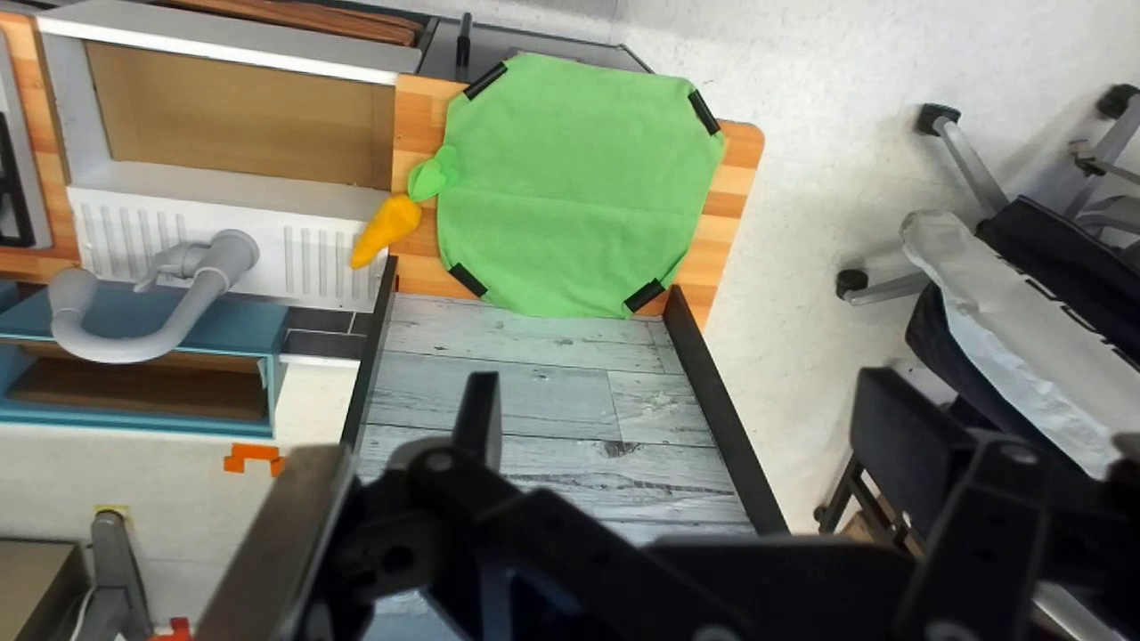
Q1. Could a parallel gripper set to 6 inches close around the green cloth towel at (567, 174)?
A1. No.

